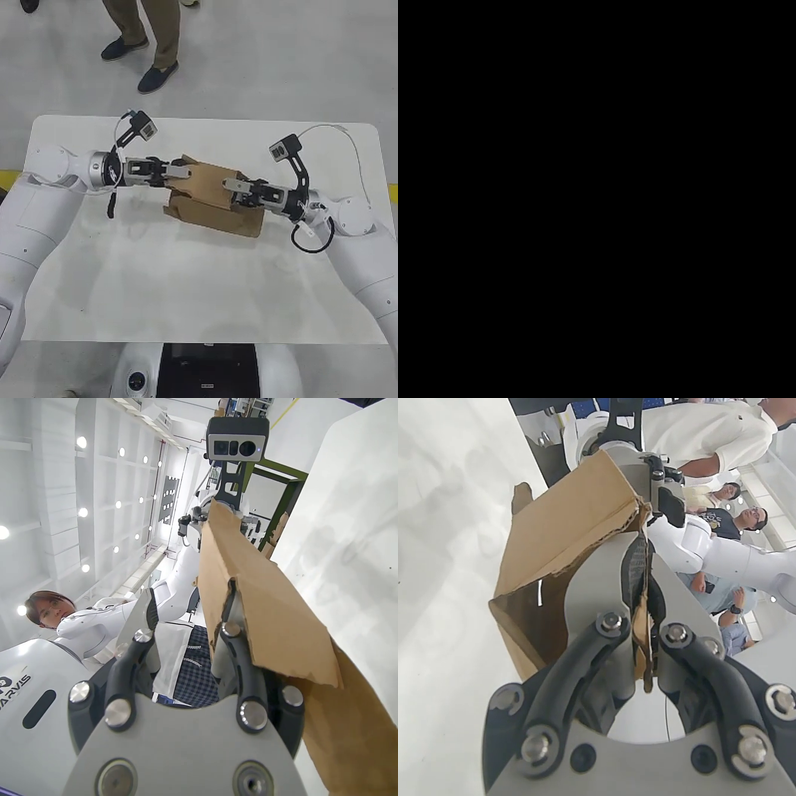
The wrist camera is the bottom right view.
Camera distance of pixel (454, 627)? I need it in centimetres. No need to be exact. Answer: about 35 cm
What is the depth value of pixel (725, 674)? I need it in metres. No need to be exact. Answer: about 0.07 m
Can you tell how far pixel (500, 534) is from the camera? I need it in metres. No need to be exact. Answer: about 0.47 m
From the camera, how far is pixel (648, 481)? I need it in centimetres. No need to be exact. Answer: about 22 cm
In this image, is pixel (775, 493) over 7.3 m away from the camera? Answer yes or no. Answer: no
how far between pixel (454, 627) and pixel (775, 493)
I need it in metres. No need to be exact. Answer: about 5.67 m
